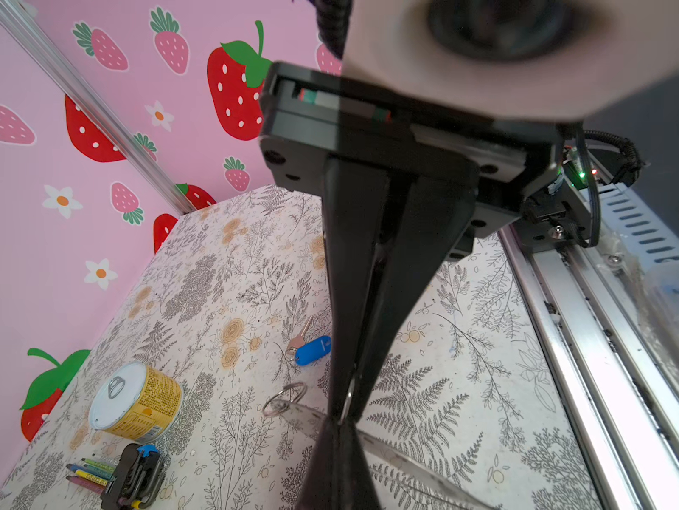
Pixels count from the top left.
(1) The worktop at column 473, row 353 — depth?
Solution: I'd say 26.4 centimetres.
(2) nearer the camera? the spot at pixel column 486, row 150 or the spot at pixel column 282, row 400
Solution: The spot at pixel column 486, row 150 is in front.
(3) Straight-line distance, the spot at pixel column 282, row 400 to the worktop at column 473, row 353?
Solution: That's roughly 20.2 centimetres.
(4) Along the viewing direction, how far away is the spot at pixel column 169, row 265?
Solution: The spot at pixel column 169, row 265 sits about 61.9 centimetres away.
(5) What is the distance between the camera and the spot at pixel column 7, row 365?
Solution: The spot at pixel column 7, row 365 sits about 45.1 centimetres away.
